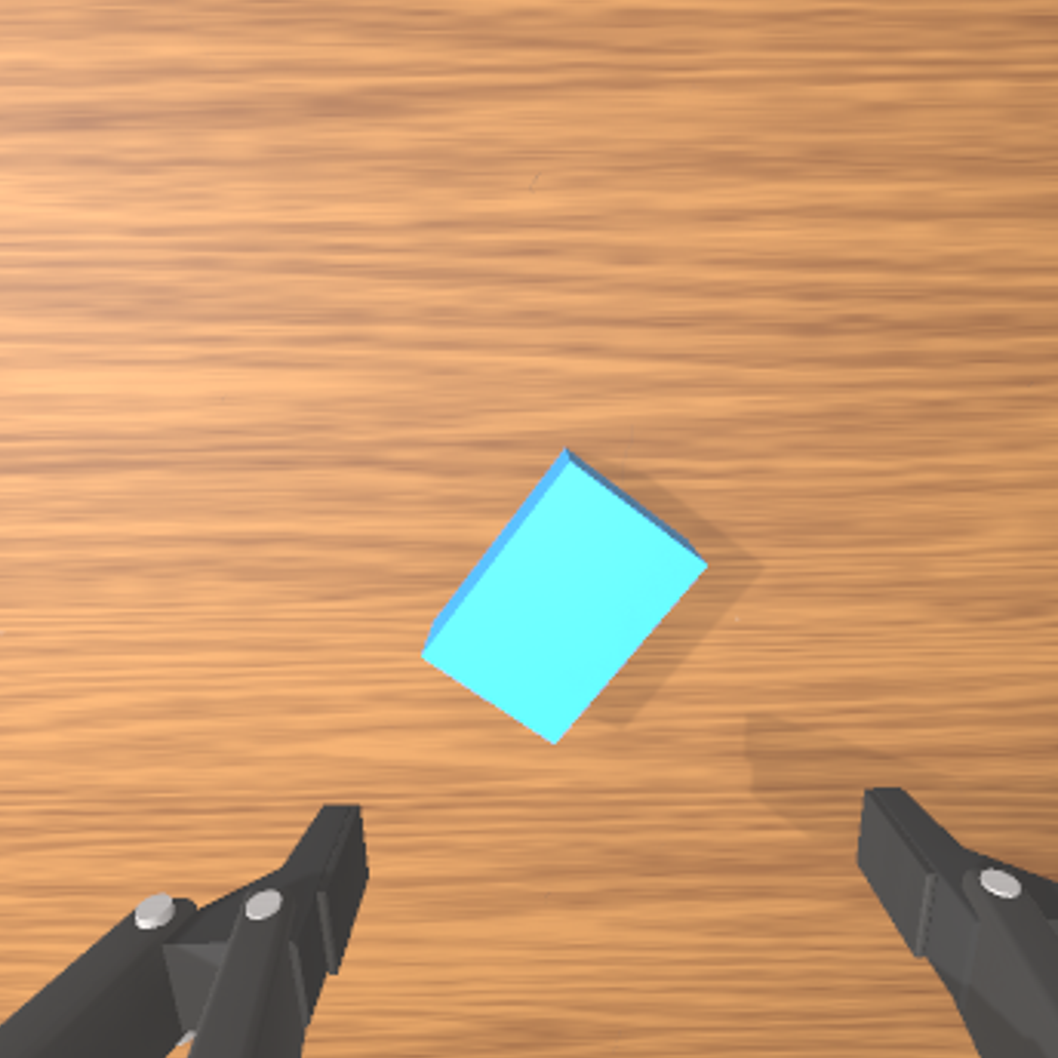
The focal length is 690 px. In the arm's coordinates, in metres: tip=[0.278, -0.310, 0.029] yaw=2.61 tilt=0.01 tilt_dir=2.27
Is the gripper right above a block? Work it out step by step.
Block: pixel (561, 598)
Where the gripper would land: (579, 633)
Offset right in the image ≈ -0.006 m
Offset up in the image ≈ 0.012 m
Image right, in the arm's axes = (cos(yaw), sin(yaw)) = (cos(2.61), sin(2.61)) = (-0.862, 0.507)
Image up, in the arm's axes = (-sin(yaw), cos(yaw)) = (-0.507, -0.862)
Move = offset right × image right + offset up × image up = -0.006 × (-0.862, 0.507) + 0.012 × (-0.507, -0.862) = (-0.001, -0.013) m
Goal = tip + move = (0.278, -0.310) + (-0.001, -0.013) = (0.277, -0.323) m
Distance to move = √((-0.001)² + (-0.013)²) = 0.013 m
Lined up (within 0.02 m)? 0.013 < 0.02, so yes
